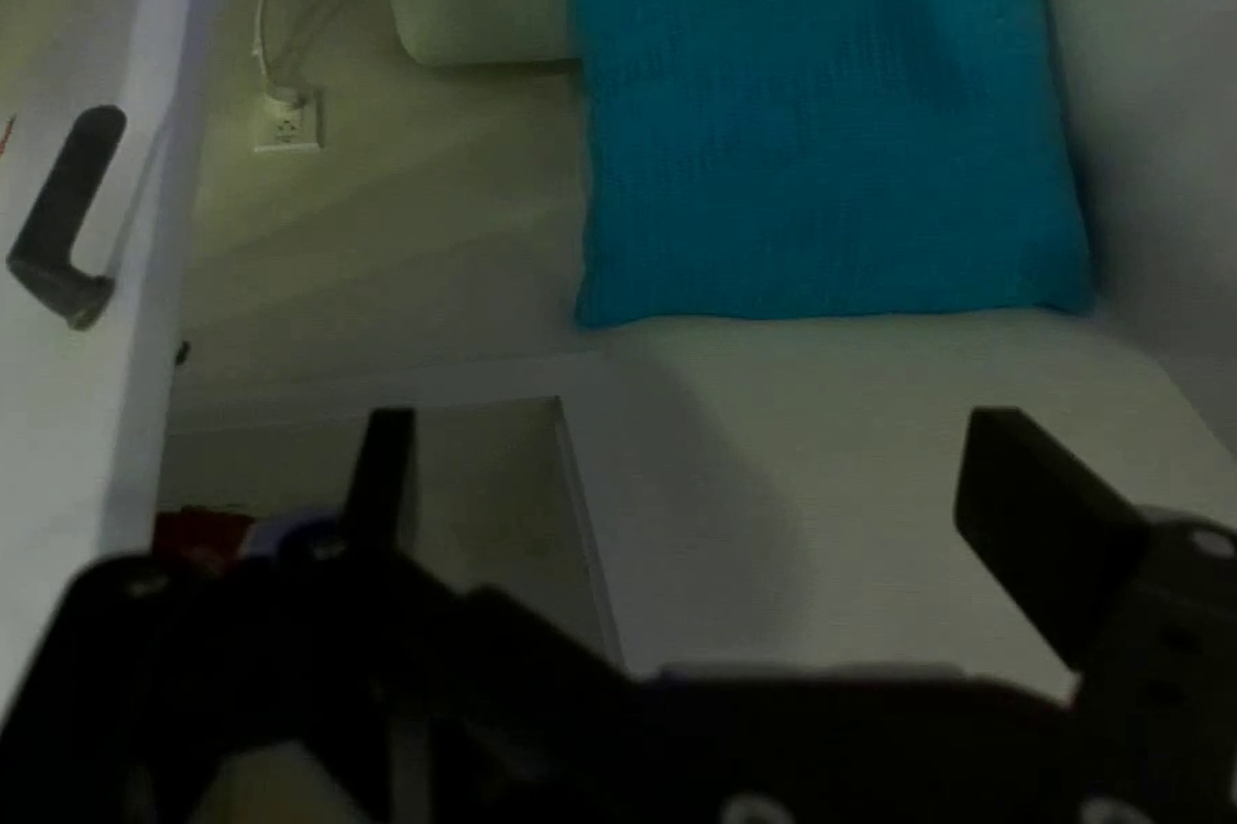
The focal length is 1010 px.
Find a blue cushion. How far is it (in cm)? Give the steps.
Location: (818, 83)
Endpoints: (584, 81), (1055, 68)
Size in the image = sqrt((1055 - 584)^2 + (81 - 68)^2) = 471 px
Actual size ≈ 44.9 cm
Distance from the camera = focal length * actual size / size in the image = 1010 * 44.9 / 471 = 96.3 cm
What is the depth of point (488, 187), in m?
0.987
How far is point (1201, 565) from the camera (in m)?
0.112
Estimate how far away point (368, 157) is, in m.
1.011
